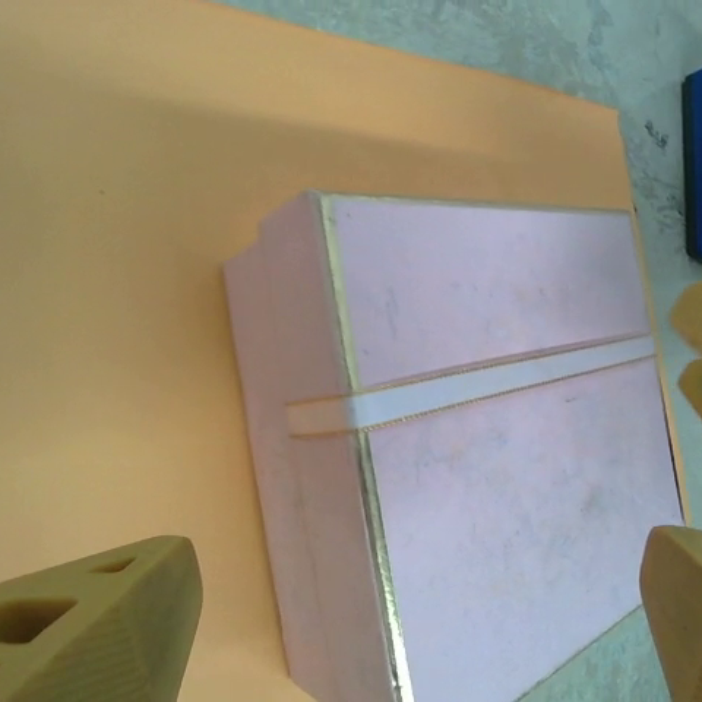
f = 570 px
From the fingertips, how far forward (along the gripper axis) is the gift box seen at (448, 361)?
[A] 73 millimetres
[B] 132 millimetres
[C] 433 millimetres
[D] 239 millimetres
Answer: [A] 73 millimetres
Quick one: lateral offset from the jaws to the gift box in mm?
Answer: right by 9 millimetres
